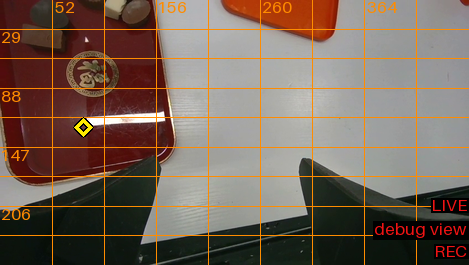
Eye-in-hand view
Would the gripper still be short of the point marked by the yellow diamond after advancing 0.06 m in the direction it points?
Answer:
Yep.
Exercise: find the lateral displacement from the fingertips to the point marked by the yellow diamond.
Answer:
Left: 0.175 m.
